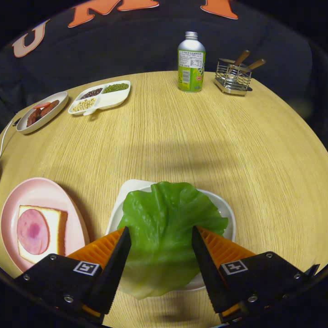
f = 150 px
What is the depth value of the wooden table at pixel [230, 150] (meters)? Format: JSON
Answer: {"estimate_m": 0.221}
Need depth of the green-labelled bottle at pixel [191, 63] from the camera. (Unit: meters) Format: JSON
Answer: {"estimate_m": 0.253}
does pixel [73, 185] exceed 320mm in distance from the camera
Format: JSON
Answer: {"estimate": false}
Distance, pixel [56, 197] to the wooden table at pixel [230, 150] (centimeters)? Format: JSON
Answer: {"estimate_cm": 27.7}
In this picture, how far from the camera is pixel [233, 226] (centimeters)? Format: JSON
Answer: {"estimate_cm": 13.7}
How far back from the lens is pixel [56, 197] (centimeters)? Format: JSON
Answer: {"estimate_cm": 17.0}
